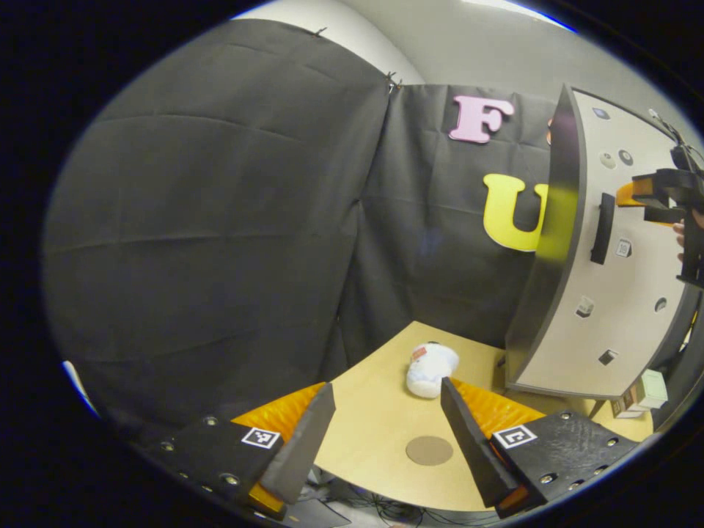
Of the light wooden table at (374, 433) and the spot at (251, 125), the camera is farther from the spot at (251, 125).
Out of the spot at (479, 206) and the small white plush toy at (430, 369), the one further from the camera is the spot at (479, 206).
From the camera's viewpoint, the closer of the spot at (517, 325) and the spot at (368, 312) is the spot at (517, 325).
